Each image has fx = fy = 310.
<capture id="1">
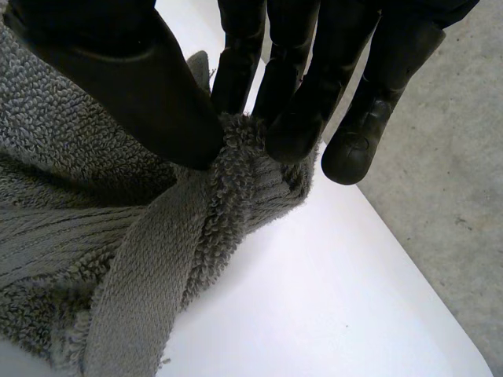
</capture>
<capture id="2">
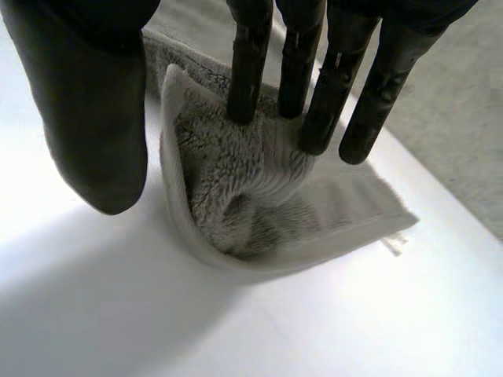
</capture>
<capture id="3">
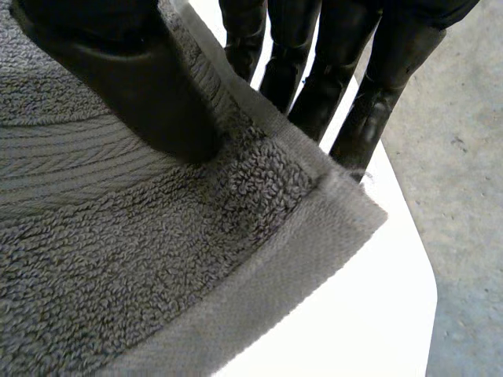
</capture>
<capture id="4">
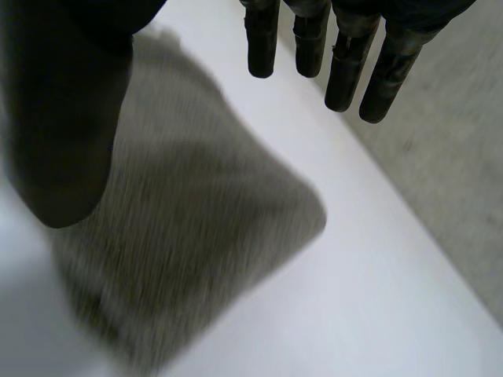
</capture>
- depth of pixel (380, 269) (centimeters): 38.6
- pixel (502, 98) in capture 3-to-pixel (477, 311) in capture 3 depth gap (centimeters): 9.3
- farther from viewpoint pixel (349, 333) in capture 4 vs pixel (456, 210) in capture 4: pixel (456, 210) in capture 4
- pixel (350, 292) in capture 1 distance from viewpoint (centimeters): 32.2
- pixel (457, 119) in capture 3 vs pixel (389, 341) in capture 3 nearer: pixel (389, 341) in capture 3
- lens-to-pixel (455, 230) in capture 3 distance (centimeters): 52.1
